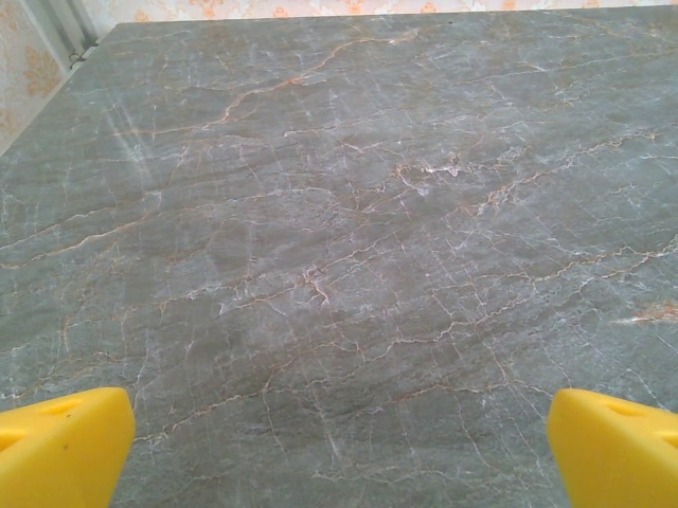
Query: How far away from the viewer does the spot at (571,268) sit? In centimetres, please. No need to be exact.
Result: approximately 20 centimetres
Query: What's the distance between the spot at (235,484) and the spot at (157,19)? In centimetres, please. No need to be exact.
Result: approximately 44 centimetres
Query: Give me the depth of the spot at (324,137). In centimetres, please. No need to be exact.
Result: approximately 27 centimetres
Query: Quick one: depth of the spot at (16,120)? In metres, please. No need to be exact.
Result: approximately 0.37 metres
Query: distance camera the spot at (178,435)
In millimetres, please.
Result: approximately 161 millimetres
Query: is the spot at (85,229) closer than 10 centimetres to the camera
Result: nope
